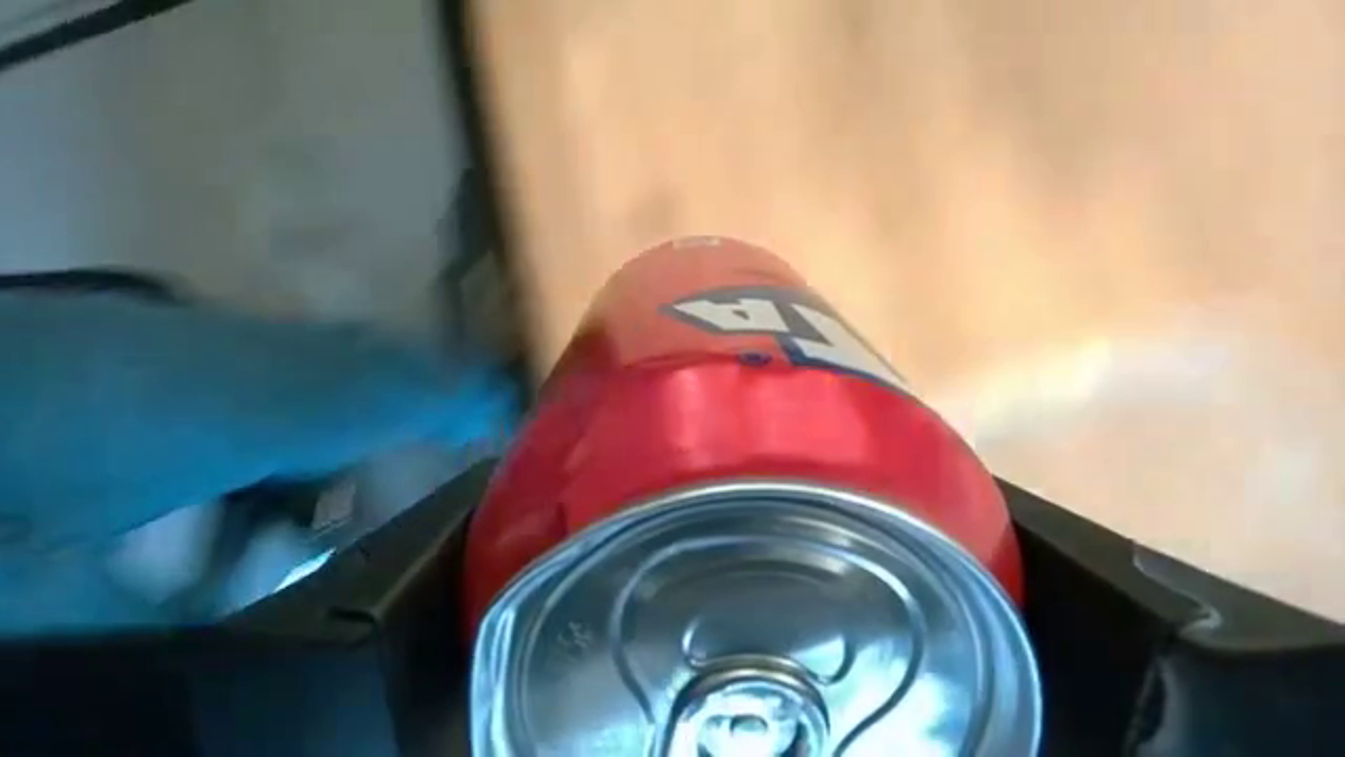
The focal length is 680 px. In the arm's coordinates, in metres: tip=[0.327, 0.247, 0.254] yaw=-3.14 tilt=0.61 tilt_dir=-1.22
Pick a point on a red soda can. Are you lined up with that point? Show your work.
Red soda can: at (747, 451)
Where the gripper would land if lowered straight down: (737, 495)
Error right in the picture ≈ 0.006 m
Error up in the picture ≈ 0.003 m
Picture right, in the arm's axes = (cos(yaw), sin(yaw)) = (cos(-3.14), sin(-3.14)) = (-1.000, -0.002)
Picture up, in the arm's axes = (-sin(yaw), cos(yaw)) = (0.002, -1.000)
Move = error right × picture right + error up × picture up = 0.006 × (-1.000, -0.002) + 0.003 × (0.002, -1.000) = (-0.006, -0.003) m
Target = tip + move = (0.327, 0.247) + (-0.006, -0.003) = (0.321, 0.244) m
Distance to move = √((-0.006)² + (-0.003)²) = 0.007 m
Lined up (within 0.02 m)? 0.007 < 0.02, so yes
